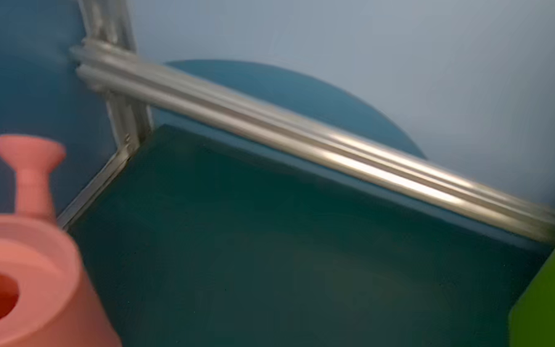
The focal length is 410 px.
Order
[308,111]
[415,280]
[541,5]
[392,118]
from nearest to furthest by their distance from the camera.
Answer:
1. [541,5]
2. [415,280]
3. [392,118]
4. [308,111]

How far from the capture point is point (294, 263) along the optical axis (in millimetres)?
444

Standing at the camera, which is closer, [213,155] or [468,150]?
[468,150]

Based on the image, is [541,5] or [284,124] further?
[284,124]

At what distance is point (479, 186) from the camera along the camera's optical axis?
429mm

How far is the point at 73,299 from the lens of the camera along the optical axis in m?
0.286

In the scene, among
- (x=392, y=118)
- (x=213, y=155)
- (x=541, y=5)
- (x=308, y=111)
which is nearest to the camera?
(x=541, y=5)

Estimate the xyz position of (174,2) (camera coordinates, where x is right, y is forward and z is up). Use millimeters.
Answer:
(-93, 504, 152)

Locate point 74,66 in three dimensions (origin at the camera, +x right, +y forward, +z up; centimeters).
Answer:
(-19.2, 51.7, 9.0)

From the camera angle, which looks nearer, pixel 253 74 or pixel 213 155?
pixel 253 74

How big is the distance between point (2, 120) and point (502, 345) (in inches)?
20.10

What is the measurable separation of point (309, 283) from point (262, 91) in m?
0.212

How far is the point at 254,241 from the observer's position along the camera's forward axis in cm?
46.2

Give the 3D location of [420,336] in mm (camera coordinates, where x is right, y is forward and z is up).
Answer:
(144, 387, -154)

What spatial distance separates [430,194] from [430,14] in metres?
0.162

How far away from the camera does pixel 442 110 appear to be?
44.4cm

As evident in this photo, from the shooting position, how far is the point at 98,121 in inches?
21.76

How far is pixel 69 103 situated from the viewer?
1.683 feet

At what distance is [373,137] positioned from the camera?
0.492m

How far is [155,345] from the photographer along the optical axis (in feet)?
1.235

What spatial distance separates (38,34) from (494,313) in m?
0.513

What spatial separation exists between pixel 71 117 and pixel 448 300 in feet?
1.433

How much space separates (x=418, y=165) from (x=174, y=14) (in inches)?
11.39
